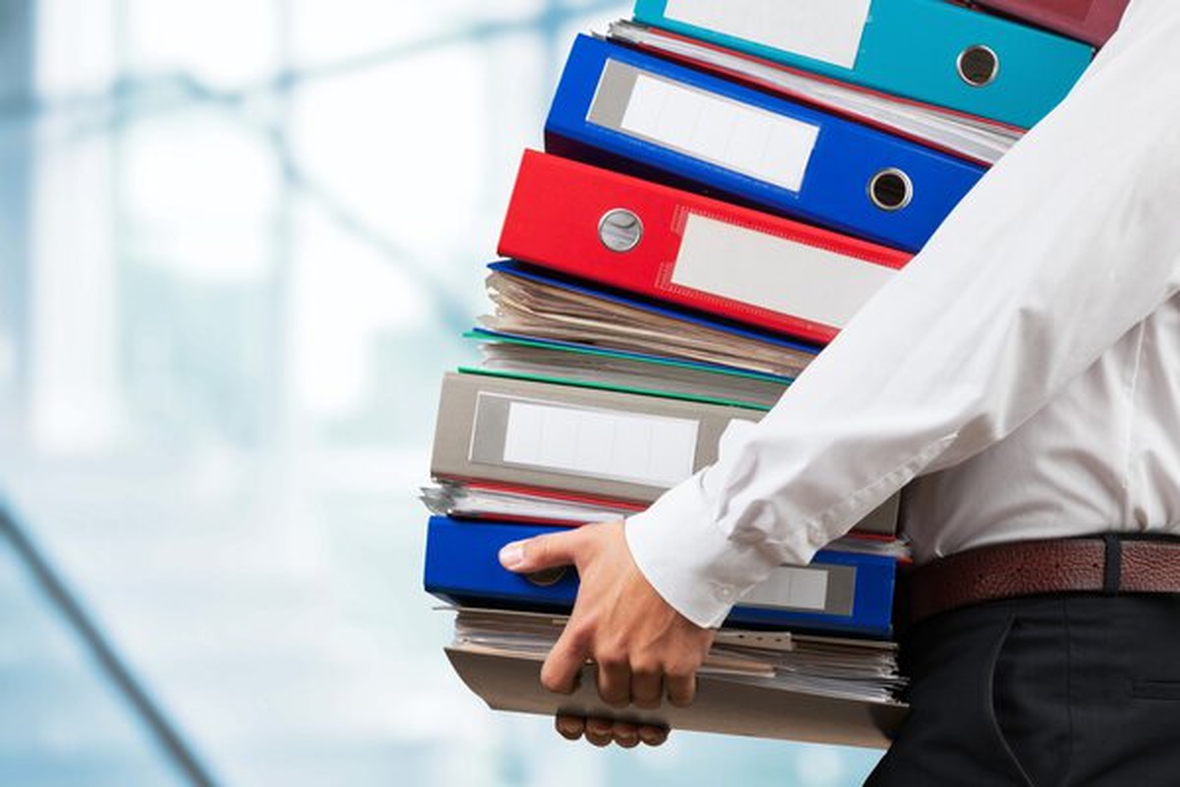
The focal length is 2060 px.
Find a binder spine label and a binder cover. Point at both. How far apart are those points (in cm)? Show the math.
Binder spine label: at (705, 124), depth ≈ 141.9 cm
Binder cover: at (585, 441), depth ≈ 137.7 cm
Offset in the image plane ≈ 23.3 cm
Depth offset = 141.9 - 137.7 = 4.2 cm
Distance = sqrt(offset in the image plane^2 + depth offset^2) = sqrt(23.3^2 + 4.2^2) = 23.7 cm
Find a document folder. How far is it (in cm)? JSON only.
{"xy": [766, 605], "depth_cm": 137.0}
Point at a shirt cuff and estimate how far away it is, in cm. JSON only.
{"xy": [693, 555], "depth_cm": 126.0}
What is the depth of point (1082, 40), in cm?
144.7
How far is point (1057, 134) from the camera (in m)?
1.26
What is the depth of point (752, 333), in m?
1.41
